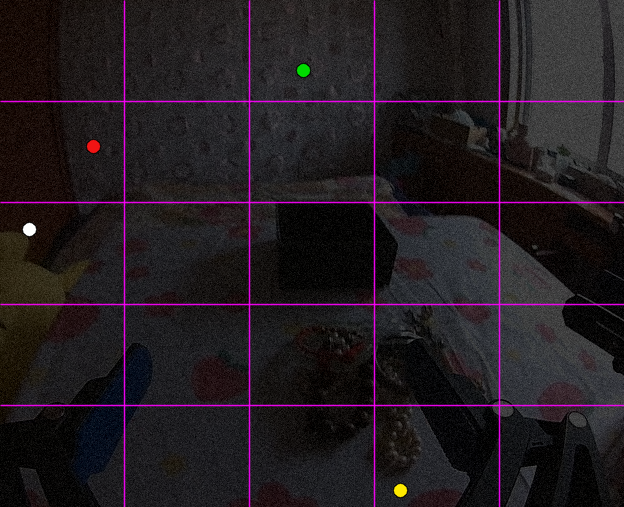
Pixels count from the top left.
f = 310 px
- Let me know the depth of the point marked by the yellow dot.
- 6.1 inches
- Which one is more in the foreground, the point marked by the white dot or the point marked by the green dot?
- The point marked by the white dot
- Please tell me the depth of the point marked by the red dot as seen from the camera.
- 66.5 inches
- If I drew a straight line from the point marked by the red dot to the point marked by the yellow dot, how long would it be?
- 93.2 inches
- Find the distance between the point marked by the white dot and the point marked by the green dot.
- 74.1 inches
